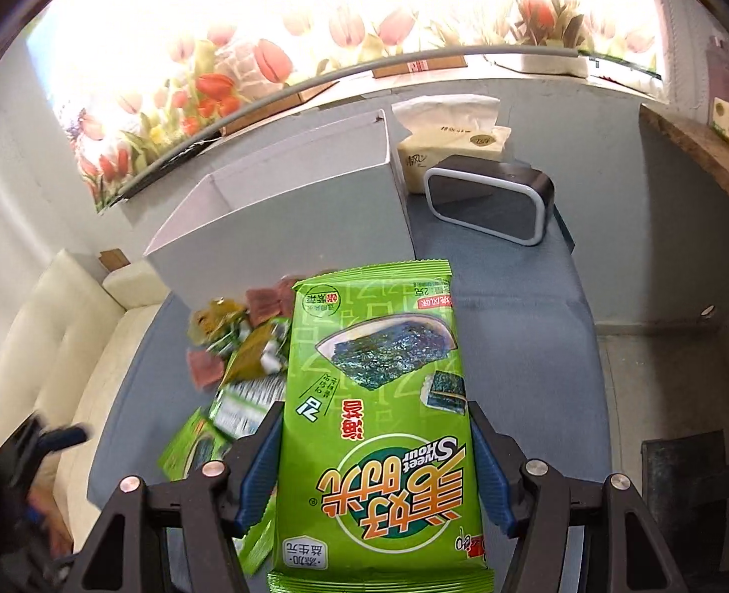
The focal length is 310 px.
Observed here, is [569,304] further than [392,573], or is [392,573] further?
[569,304]

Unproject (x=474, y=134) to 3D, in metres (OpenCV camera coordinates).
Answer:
(0.128, -0.197, 0.316)

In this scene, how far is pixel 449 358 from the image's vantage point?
105mm

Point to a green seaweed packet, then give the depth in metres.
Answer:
[372,382], 0.103 metres

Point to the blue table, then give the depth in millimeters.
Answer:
[528, 332], 217 millimeters

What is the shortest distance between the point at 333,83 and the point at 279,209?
2.058 ft

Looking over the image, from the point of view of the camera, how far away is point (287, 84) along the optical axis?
0.45 m

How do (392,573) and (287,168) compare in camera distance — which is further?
(287,168)

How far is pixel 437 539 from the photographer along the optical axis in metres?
0.07

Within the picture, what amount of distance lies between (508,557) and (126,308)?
155.4cm

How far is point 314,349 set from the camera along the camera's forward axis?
0.12m

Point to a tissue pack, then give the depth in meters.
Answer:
(453, 137), 0.324 meters

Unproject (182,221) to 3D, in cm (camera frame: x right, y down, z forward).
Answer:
(-24.6, -10.7, 35.8)

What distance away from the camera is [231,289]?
0.32m

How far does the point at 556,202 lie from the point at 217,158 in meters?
0.74

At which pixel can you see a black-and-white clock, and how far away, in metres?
[488, 197], 0.275 metres

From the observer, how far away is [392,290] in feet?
0.41

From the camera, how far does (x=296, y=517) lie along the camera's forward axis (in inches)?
3.07

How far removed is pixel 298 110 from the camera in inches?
20.56

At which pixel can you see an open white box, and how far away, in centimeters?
(277, 207), 24.8 centimeters

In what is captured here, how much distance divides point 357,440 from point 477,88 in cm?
54.3

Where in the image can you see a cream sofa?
(68, 332)

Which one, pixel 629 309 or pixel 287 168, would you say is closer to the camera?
pixel 287 168
